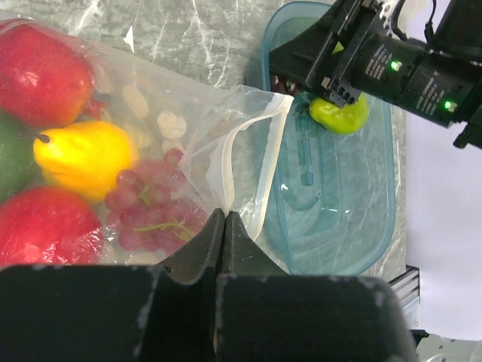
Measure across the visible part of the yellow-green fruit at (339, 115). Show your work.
Actual size ≈ 8.9 cm
Opposite edges: (312, 117), (368, 113)
Size in pixels = √((368 - 312)² + (117 - 113)²) = 56 px
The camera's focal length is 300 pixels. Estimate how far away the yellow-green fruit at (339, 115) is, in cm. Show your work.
Distance from the camera = focal length · actual size / size in pixels = 300 · 8.9 / 56 = 47.7 cm
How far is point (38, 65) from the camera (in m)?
0.207
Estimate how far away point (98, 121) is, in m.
0.240
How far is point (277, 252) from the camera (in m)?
0.438
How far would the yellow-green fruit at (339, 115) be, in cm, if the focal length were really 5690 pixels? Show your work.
Distance from the camera = focal length · actual size / size in pixels = 5690 · 8.9 / 56 = 904.3 cm
